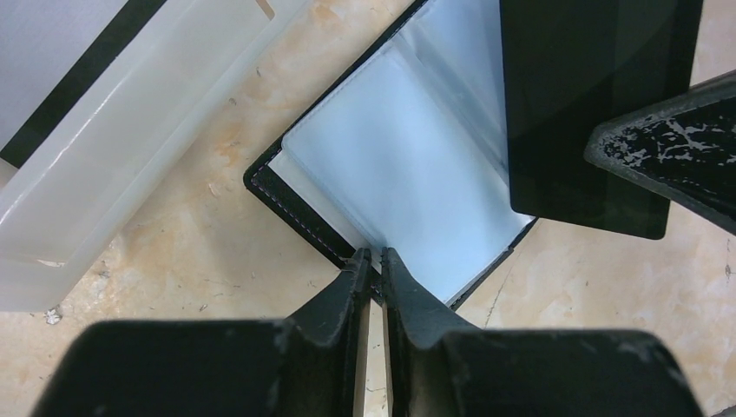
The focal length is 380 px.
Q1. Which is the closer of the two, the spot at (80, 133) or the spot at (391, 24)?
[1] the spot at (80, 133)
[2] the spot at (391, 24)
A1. [1]

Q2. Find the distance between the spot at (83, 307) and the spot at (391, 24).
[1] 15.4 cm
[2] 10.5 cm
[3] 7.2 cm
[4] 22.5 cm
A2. [1]

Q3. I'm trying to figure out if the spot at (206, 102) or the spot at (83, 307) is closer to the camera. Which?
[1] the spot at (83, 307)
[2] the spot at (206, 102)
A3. [2]

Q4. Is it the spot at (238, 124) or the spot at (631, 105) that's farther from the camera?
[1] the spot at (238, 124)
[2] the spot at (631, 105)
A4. [1]

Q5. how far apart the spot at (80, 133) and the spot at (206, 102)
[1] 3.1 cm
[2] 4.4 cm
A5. [1]

